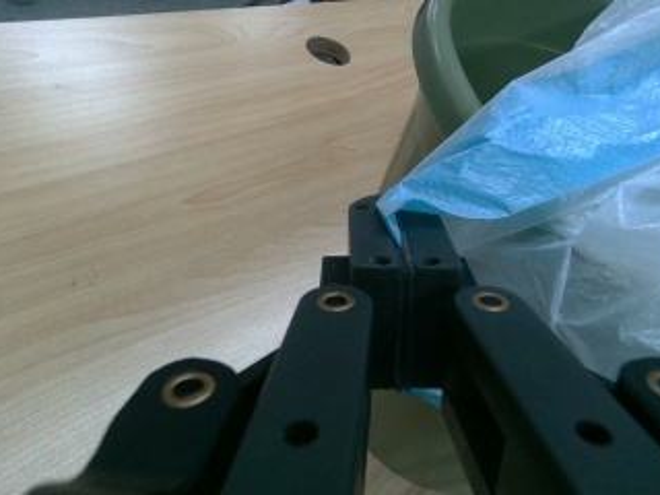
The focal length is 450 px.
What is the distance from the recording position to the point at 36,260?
258 mm

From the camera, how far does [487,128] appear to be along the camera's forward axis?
0.330 feet

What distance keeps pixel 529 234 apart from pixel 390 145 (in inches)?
12.19

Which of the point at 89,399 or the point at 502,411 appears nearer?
the point at 502,411

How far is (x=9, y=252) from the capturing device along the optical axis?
10.12 inches

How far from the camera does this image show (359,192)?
36.4 centimetres

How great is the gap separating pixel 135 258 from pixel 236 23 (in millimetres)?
291

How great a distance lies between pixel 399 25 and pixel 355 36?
82mm

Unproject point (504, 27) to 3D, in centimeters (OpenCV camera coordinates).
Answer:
(8.1, -10.3, 20.2)

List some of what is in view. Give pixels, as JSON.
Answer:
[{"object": "green bin", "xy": [458, 62]}]

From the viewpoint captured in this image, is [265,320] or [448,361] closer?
[448,361]

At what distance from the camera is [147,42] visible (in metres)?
0.39

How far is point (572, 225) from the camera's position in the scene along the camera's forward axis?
0.11 meters

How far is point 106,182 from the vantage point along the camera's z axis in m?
0.30

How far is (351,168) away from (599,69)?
0.28m

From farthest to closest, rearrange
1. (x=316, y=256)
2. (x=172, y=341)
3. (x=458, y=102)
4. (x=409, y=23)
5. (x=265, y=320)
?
1. (x=409, y=23)
2. (x=316, y=256)
3. (x=265, y=320)
4. (x=172, y=341)
5. (x=458, y=102)

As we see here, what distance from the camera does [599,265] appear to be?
109 mm

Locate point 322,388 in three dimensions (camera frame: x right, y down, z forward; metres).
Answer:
(-0.001, 0.018, 0.059)
